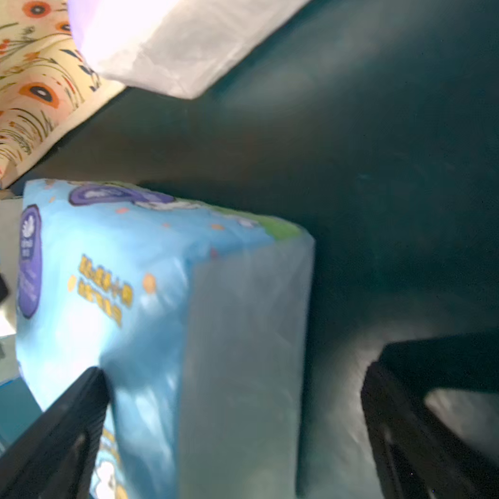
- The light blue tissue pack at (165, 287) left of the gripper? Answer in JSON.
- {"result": true}
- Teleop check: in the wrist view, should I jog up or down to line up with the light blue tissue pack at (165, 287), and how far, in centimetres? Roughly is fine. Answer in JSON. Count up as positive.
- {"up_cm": 4}
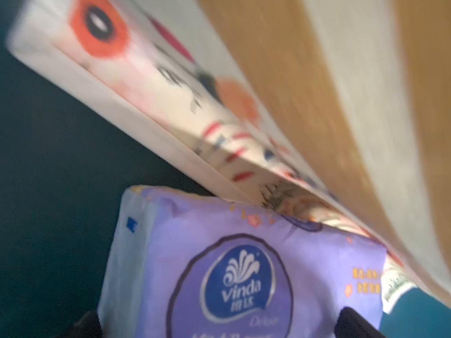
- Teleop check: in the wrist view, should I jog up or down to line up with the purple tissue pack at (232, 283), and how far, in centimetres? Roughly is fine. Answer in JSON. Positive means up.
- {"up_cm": 2}
